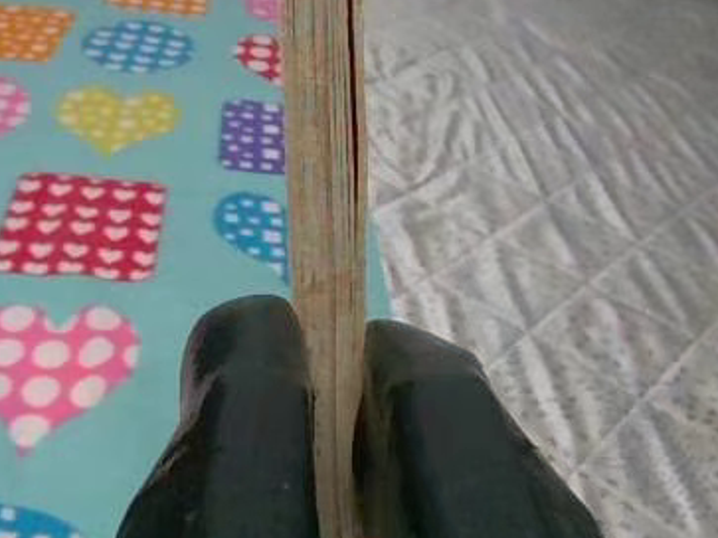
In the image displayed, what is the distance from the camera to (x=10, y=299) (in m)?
0.587

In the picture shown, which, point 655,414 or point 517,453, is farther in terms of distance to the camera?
point 655,414

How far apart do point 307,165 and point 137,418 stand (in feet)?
1.499

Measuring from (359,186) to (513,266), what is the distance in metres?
0.634

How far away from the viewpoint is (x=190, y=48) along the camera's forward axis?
3.123 feet

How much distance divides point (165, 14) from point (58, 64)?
0.632ft

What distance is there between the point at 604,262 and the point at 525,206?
97mm

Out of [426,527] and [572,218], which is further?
[572,218]

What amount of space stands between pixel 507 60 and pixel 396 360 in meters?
1.057

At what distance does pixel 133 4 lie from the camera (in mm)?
1014

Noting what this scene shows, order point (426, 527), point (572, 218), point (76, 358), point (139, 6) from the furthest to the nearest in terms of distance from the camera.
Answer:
point (139, 6)
point (572, 218)
point (76, 358)
point (426, 527)

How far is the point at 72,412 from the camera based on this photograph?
0.514 meters

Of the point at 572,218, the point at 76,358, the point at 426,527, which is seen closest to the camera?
the point at 426,527

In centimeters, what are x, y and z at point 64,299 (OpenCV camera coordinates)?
(-22.5, 2.4, 59.7)

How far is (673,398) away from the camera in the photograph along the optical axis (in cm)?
62.0

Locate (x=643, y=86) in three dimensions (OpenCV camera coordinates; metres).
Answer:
(0.366, -0.236, 1.086)

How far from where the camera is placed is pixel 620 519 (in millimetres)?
522

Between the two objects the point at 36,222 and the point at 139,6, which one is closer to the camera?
the point at 36,222

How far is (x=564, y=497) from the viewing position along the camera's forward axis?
6.9cm

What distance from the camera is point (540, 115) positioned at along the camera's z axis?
0.966 meters

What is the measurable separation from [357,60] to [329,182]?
0.63 inches

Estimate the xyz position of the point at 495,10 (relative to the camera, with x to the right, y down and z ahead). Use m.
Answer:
(0.201, -0.382, 1.229)

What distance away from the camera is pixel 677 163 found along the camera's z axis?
3.037 ft
